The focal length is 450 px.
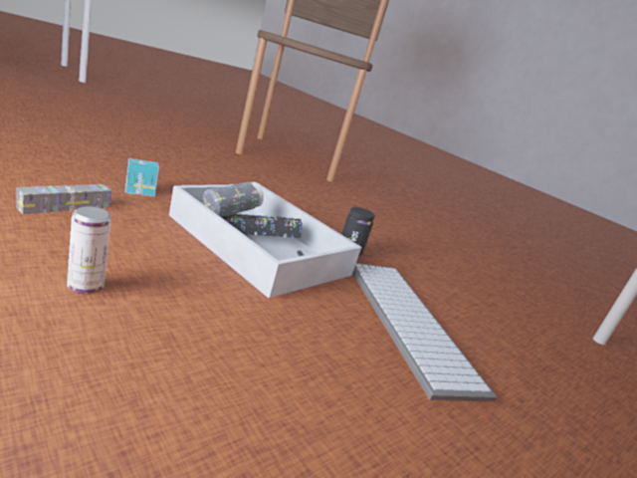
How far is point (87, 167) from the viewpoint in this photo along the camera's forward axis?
3.944 ft

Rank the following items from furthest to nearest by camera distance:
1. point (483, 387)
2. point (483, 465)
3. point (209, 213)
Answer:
point (209, 213) > point (483, 387) > point (483, 465)

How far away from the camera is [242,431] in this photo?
55.8 centimetres

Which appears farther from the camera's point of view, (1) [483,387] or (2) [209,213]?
(2) [209,213]

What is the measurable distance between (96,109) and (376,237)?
126.8cm

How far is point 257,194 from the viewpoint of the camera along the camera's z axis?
3.475 feet

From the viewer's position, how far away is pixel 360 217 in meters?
1.106

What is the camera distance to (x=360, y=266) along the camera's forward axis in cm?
107.1

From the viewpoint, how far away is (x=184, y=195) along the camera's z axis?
102.2 centimetres

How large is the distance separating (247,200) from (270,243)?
11.9 centimetres

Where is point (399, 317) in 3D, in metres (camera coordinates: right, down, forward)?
(0.163, 0.157, 0.899)

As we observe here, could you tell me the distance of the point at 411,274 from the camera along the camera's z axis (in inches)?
45.53

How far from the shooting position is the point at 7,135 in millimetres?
1252

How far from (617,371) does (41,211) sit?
1.276 meters

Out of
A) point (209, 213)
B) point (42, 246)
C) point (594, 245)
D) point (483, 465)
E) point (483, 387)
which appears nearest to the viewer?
point (483, 465)

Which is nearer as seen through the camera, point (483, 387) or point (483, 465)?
point (483, 465)

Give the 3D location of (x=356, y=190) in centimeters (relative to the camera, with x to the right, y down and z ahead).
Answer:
(15.1, -19.1, 176.1)

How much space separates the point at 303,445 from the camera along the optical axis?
0.565 meters

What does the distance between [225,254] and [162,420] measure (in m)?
0.442

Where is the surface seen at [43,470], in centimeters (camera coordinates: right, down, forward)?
(-27.6, 23.2, 44.8)

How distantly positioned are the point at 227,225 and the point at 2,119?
37.37 inches

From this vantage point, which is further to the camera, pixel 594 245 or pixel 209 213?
pixel 594 245

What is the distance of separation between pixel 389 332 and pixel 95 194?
69.7cm
